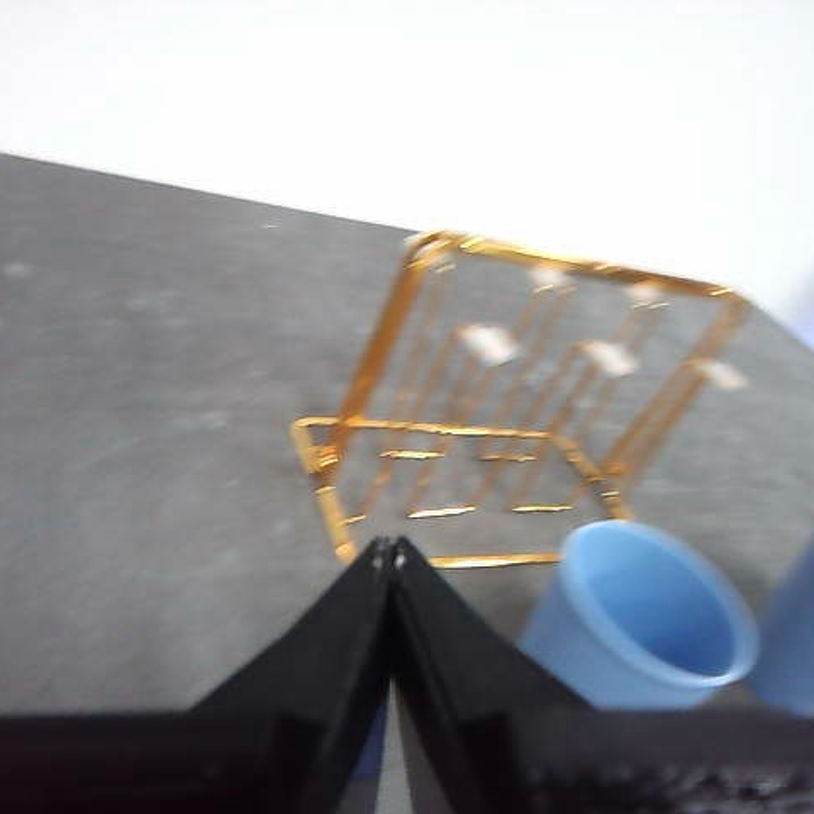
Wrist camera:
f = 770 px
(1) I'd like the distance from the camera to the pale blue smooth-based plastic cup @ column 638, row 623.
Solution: 36.4 cm
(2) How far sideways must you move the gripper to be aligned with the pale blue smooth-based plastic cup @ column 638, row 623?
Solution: right 11.7 cm
